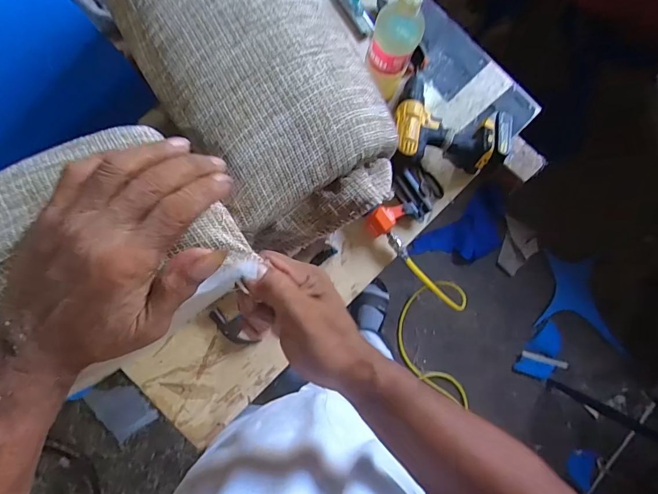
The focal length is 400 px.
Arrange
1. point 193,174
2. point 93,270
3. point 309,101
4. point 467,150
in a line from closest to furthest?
point 93,270
point 193,174
point 309,101
point 467,150

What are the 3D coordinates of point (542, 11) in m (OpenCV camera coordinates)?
(0.686, -0.757, 1.279)

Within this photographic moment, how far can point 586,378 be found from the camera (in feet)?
4.113

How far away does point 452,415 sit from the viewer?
0.303 meters

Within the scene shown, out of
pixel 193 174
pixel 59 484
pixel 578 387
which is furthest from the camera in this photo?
pixel 578 387

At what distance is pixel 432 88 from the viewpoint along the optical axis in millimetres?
829

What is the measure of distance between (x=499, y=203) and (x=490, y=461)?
1120mm

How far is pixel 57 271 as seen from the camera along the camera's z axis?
222 mm

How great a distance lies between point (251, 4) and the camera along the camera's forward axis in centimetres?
30.7

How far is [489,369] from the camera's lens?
4.097 ft

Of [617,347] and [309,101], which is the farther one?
[617,347]

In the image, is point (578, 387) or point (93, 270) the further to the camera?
point (578, 387)

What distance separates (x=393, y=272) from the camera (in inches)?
48.79

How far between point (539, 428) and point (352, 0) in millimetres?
1279

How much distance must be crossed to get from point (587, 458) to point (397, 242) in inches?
40.47

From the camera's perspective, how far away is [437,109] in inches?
32.48

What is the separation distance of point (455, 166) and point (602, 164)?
0.821m

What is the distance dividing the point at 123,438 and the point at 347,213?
117.8cm

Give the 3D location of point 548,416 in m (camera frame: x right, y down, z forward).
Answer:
(0.676, 0.521, 1.223)

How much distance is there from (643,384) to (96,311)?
165.6 centimetres

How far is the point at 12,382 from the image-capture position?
0.224 metres

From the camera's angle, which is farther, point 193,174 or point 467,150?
point 467,150

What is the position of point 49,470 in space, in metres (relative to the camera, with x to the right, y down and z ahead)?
(-0.790, 0.631, 1.113)
